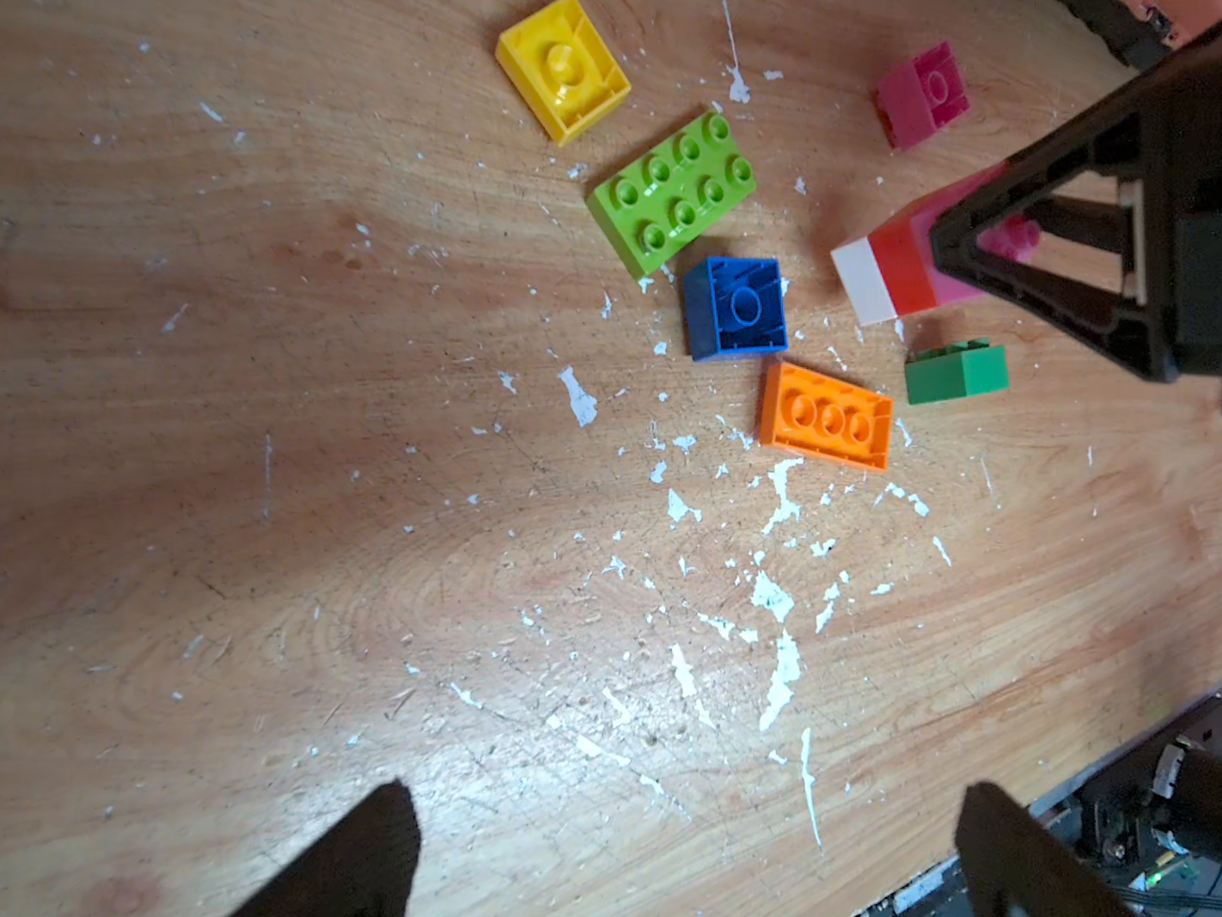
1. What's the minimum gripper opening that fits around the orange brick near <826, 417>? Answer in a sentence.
The width of the orange brick near <826, 417> is 3.2 centimeters.
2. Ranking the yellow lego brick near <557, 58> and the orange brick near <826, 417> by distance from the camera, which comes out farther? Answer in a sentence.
For the yellow lego brick near <557, 58> versus the orange brick near <826, 417>, the deeper object is the orange brick.
